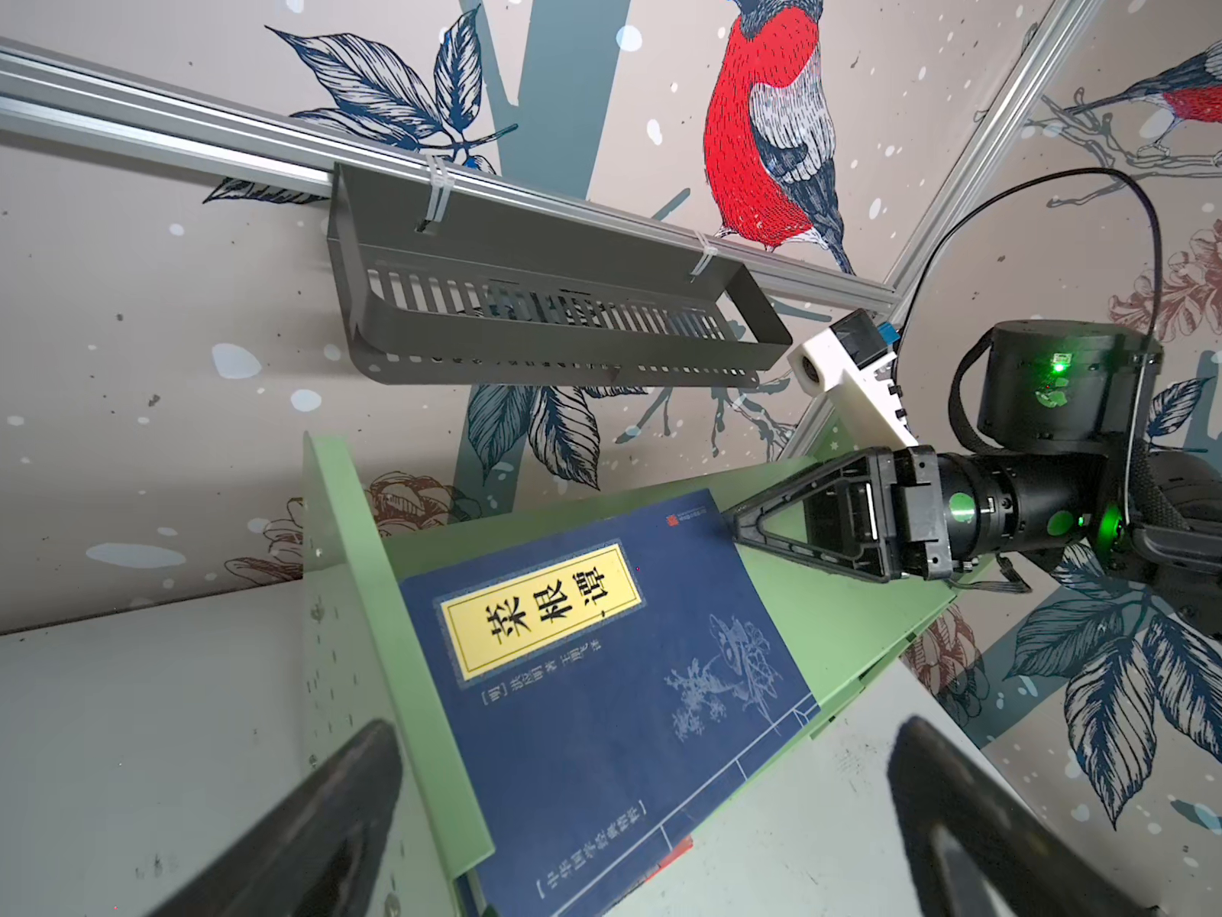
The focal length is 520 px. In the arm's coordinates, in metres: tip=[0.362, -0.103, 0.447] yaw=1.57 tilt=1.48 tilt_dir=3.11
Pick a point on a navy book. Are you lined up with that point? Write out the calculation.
Navy book: at (623, 689)
Going straight down, the gripper lands: below the image
Gap right in the image ≈ 0.033 m
Gap up in the image ≈ 0.092 m
Image right, in the arm's axes = (cos(yaw), sin(yaw)) = (cos(1.57), sin(1.57)) = (0.001, 1.000)
Image up, in the arm's axes = (-sin(yaw), cos(yaw)) = (-1.000, 0.001)
Move = gap right × image right + gap up × image up = 0.033 × (0.001, 1.000) + 0.092 × (-1.000, 0.001) = (-0.092, 0.033) m
Target = tip + move = (0.362, -0.103) + (-0.092, 0.033) = (0.270, -0.070) m
Distance to move = √((-0.092)² + 0.033²) = 0.098 m
Lined up (within 0.02 m)? 0.098 ≥ 0.02, so no
